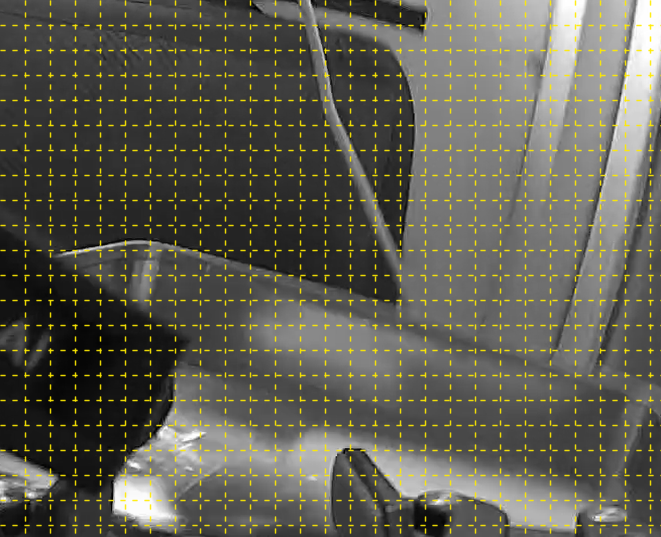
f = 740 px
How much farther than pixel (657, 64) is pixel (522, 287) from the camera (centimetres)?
roughly 7.9cm
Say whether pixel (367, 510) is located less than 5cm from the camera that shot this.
no
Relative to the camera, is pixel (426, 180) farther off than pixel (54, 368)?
yes
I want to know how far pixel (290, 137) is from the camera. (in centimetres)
roughly 48.6cm
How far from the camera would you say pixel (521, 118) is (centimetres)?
roughly 56.6cm
